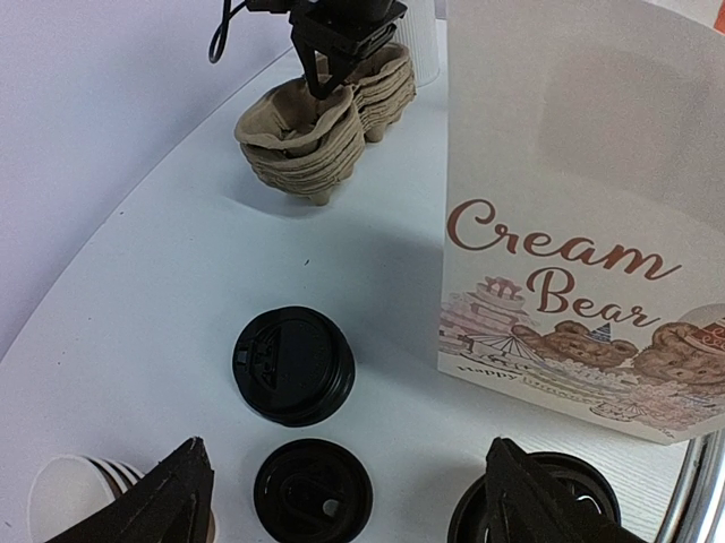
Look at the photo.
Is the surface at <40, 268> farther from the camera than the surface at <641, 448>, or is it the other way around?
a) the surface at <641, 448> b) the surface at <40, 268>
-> b) the surface at <40, 268>
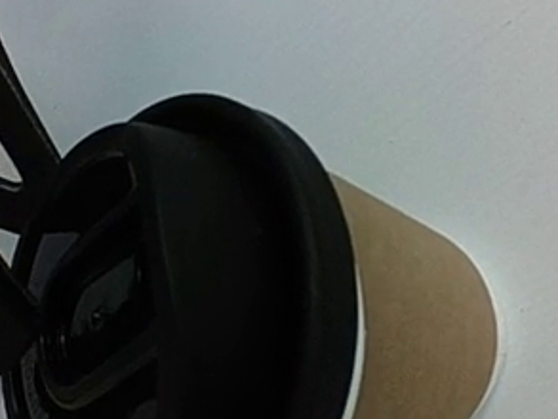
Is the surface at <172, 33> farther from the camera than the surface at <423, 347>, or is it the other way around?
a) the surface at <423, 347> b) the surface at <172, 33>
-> b) the surface at <172, 33>
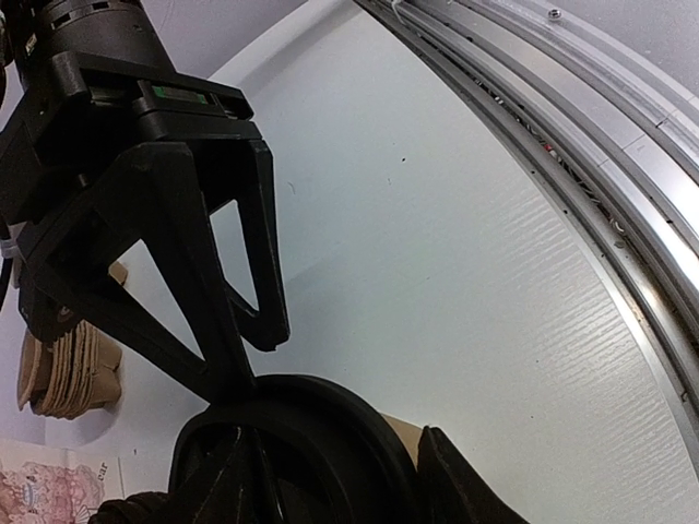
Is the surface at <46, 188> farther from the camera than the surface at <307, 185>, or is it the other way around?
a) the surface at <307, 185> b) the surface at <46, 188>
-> a) the surface at <307, 185>
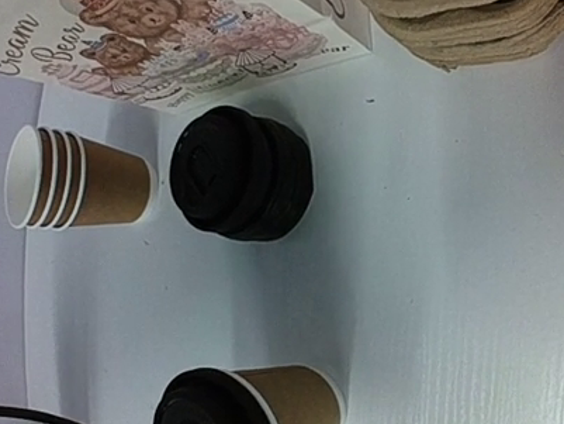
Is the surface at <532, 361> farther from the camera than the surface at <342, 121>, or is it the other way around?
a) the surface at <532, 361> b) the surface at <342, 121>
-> b) the surface at <342, 121>
